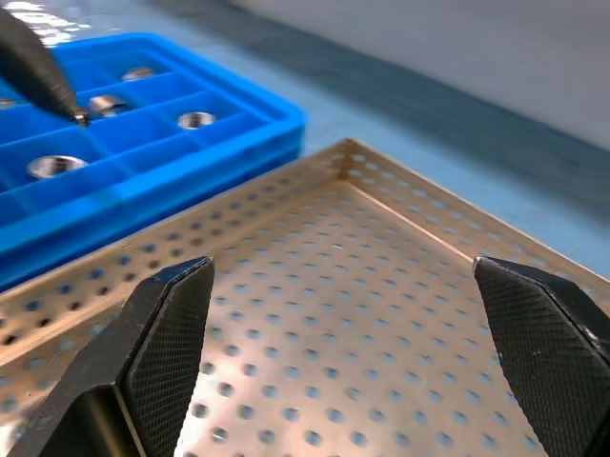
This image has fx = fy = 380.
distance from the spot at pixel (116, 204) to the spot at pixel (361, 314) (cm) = 15
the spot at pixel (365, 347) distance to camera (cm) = 21
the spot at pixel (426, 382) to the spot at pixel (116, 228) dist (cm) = 18
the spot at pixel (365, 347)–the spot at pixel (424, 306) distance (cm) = 5
